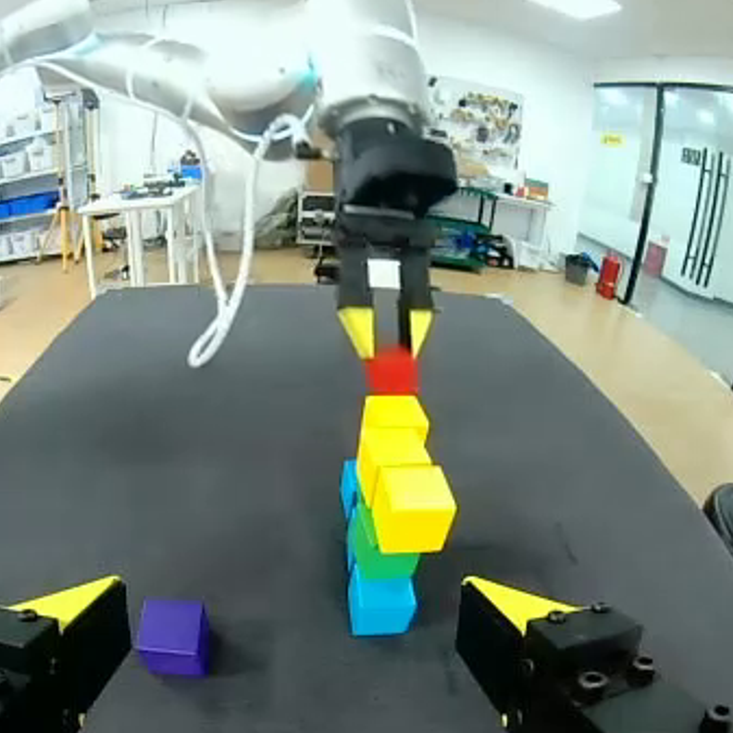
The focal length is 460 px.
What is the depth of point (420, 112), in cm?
30.0
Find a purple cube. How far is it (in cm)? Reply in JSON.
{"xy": [172, 636], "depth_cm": 19.3}
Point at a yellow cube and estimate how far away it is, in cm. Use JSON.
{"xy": [414, 505], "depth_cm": 19.3}
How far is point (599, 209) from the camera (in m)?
3.77
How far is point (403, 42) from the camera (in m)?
0.28
